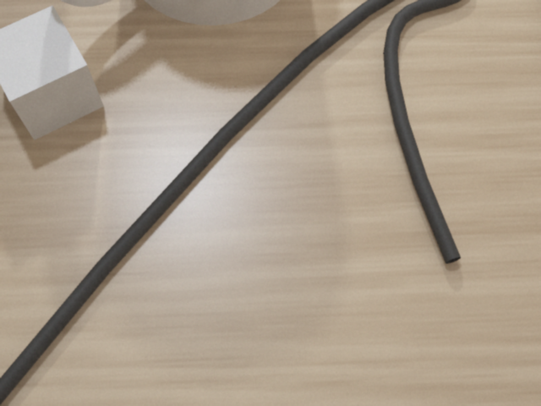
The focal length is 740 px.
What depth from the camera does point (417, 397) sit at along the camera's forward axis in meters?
0.249

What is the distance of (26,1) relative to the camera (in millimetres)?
309

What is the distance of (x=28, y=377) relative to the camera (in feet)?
0.822

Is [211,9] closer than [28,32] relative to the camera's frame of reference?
No

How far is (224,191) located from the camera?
277 mm

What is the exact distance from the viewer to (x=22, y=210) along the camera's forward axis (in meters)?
0.273

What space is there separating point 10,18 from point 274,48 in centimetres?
10.9

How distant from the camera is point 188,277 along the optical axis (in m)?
0.264

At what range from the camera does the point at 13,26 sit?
26.9cm

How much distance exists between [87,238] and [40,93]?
0.178ft

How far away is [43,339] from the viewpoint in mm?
250

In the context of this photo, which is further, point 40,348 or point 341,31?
point 341,31

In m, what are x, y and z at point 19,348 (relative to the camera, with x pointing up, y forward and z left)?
(-0.050, 0.254, 0.086)

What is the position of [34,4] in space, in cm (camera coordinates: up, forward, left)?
(8.2, 30.8, 9.8)

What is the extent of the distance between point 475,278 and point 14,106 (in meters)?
0.174

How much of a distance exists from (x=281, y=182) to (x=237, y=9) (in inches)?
2.93

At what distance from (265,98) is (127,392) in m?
0.119

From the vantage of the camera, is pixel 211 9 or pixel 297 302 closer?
pixel 297 302

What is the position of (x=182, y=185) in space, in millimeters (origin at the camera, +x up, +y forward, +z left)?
(6, 272, 32)

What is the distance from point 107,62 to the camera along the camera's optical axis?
0.298m
